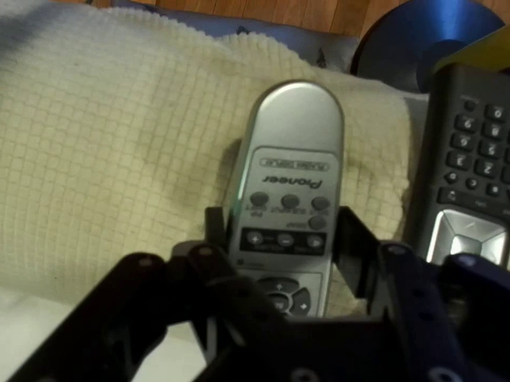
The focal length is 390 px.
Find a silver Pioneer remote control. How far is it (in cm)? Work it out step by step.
Pixel: (285, 186)
Edges: (229, 190), (338, 203)
Size in pixels = √((338 − 229)² + (203 − 190)²) = 110 px
True size ≈ 4.5 cm
Depth = focal length × true size ÷ size in pixels = 390 × 4.5 ÷ 110 = 16.0 cm
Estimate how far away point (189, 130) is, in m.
0.223
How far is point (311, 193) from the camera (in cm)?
16.1
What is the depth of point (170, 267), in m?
0.125
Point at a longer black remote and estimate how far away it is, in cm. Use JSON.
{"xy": [483, 104], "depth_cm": 20.7}
